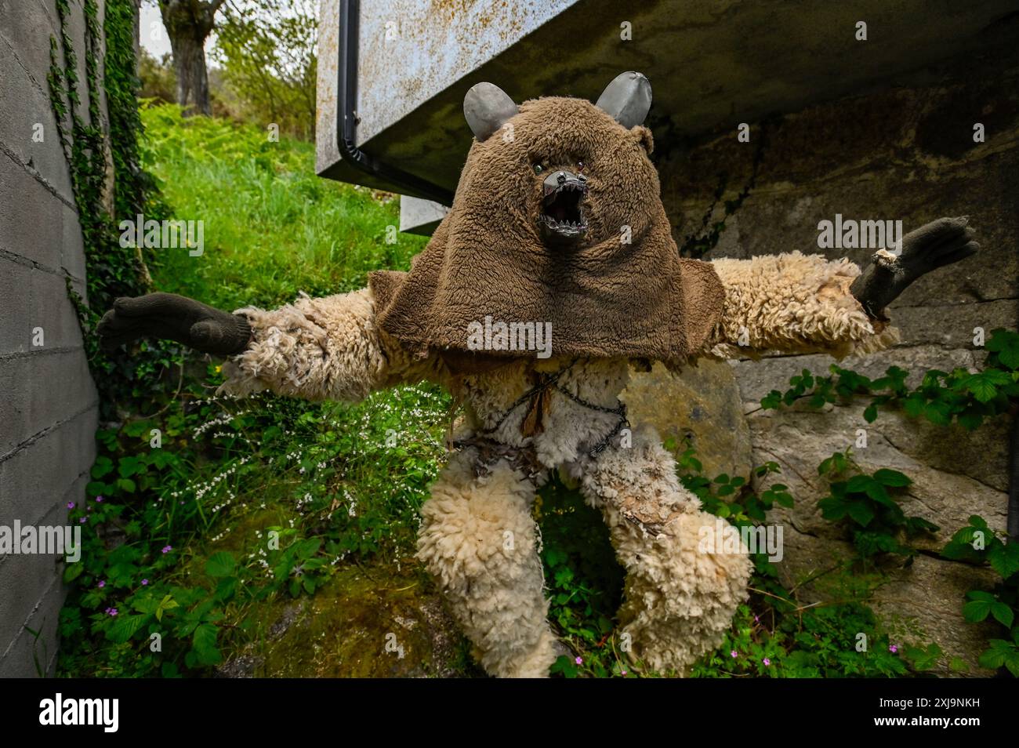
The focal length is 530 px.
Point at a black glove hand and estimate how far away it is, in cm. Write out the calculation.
Location: (173, 324)
Endpoints: (100, 320), (251, 332)
Apparent span = sqrt((251 - 100)^2 + (332 - 320)^2) = 151 px
Real span: about 26.8 cm
Distance = focal length * real span / apparent span = 530 * 26.8 / 151 = 94.1 cm
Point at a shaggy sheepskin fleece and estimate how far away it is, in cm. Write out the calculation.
Location: (611, 482)
Endpoints: (223, 385), (890, 339)
Apparent span = sqrt((890 - 223)^2 + (385 - 339)^2) = 669 px
Real span: about 150.4 cm
Distance = focal length * real span / apparent span = 530 * 150.4 / 669 = 119.2 cm
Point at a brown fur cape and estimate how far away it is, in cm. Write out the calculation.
Location: (543, 277)
Endpoints: (369, 277), (708, 265)
Apparent span = sqrt((708 - 369)^2 + (277 - 265)^2) = 339 px
Real span: about 70.7 cm
Distance = focal length * real span / apparent span = 530 * 70.7 / 339 = 110.5 cm
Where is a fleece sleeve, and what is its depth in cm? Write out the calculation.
Location: (318, 350)
Endpoints: (224, 364), (397, 346)
Apparent span = sqrt((397 - 224)^2 + (364 - 346)^2) = 174 px
Real span: about 35.2 cm
Distance = focal length * real span / apparent span = 530 * 35.2 / 174 = 107.2 cm
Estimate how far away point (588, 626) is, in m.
1.51
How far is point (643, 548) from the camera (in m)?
1.22
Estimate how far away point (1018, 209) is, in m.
1.51
